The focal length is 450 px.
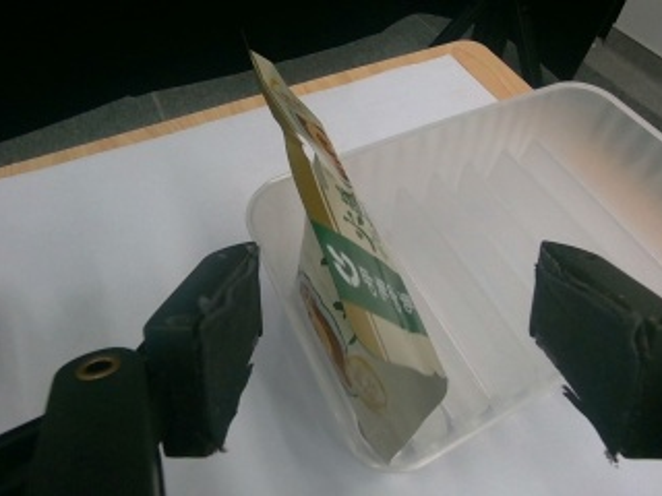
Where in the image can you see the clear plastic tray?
(584,195)

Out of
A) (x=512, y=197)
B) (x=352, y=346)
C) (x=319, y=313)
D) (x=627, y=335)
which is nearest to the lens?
(x=627, y=335)

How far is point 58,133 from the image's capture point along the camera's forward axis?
1.208 metres

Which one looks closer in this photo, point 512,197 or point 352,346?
point 352,346

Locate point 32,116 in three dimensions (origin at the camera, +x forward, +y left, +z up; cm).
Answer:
(116.8, 74.9, 33.0)

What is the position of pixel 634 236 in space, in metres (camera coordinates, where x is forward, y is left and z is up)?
(0.241, -0.171, 0.006)

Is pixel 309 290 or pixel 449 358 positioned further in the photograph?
pixel 449 358

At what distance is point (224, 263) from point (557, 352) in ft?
0.225

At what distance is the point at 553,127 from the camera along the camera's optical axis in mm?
283

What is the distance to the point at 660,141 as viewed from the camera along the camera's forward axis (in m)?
0.242

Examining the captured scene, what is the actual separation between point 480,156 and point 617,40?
1.570 meters

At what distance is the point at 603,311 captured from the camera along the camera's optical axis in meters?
0.073

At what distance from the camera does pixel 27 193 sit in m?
0.346

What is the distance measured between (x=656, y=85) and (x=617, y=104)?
57.70 inches

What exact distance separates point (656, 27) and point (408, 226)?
1.556 meters

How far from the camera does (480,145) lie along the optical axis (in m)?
0.274

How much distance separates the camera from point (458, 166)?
27.6 cm

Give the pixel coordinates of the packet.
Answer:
(356, 300)

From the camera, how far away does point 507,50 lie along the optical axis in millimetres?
1458
